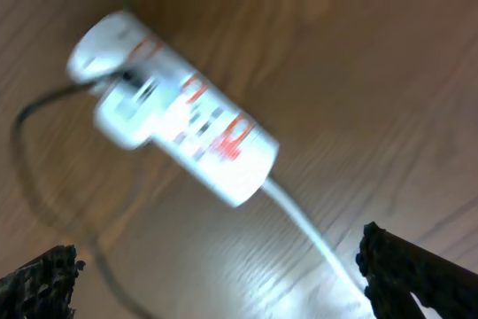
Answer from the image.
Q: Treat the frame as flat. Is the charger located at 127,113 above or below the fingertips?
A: Above
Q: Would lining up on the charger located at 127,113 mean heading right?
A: No
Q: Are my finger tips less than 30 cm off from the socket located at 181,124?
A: Yes
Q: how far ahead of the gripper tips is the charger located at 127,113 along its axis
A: 151 mm
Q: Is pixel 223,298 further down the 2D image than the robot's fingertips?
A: Yes
